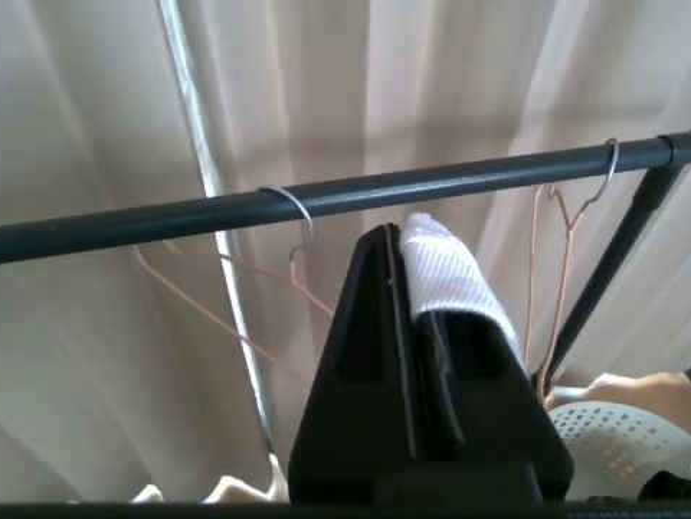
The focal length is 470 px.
measured depth of the spot at (17,338) - 72.1 cm
camera range to the spot at (220,477) - 129.6 cm
d_depth(the spot at (236,421), the spot at (101,395)) - 20.8 cm
camera-to-spot at (500,38) distance - 53.7 cm
